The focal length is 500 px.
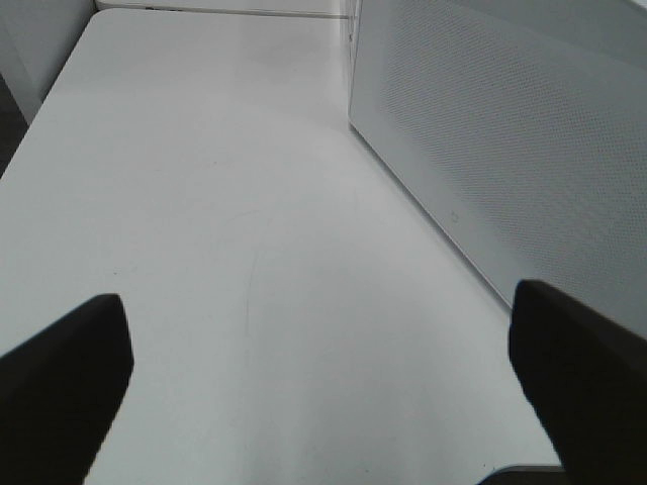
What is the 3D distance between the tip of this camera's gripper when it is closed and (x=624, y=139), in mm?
232

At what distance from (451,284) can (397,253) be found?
53mm

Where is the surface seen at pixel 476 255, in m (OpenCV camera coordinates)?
(0.133, 0.030, 0.428)

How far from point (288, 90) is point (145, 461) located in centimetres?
41.2

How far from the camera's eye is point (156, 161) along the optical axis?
0.508 m

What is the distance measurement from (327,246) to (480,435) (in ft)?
0.631

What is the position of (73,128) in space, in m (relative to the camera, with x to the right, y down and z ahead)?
(-0.263, -0.097, 0.534)

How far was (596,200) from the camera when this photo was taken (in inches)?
11.71

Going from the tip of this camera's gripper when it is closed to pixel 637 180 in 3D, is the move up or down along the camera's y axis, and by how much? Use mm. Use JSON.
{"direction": "up", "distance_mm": 53}

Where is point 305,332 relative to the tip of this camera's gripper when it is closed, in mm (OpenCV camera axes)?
(-12, 57, 274)

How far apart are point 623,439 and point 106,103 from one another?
58.3 cm

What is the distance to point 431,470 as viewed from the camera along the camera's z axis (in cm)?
33.6

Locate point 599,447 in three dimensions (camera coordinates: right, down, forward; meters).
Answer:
(0.050, 0.041, 0.090)

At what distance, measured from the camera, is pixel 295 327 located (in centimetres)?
39.7

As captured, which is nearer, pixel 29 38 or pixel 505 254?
pixel 505 254

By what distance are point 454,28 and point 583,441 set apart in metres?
0.317

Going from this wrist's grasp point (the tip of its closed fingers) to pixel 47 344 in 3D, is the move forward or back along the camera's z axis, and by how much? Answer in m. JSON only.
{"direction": "back", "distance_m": 0.029}

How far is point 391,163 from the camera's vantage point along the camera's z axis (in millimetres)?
496

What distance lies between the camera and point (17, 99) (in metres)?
0.567

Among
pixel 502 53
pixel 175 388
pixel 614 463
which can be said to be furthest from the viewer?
pixel 175 388

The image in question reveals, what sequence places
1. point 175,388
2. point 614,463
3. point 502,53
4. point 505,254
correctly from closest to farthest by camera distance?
point 614,463 → point 502,53 → point 175,388 → point 505,254

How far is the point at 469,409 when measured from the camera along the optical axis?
0.362 meters

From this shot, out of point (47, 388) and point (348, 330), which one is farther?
point (348, 330)

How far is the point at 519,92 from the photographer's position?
323 millimetres

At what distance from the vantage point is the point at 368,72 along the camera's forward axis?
0.475 metres

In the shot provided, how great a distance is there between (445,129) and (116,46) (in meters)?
0.447

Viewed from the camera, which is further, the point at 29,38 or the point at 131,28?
the point at 131,28
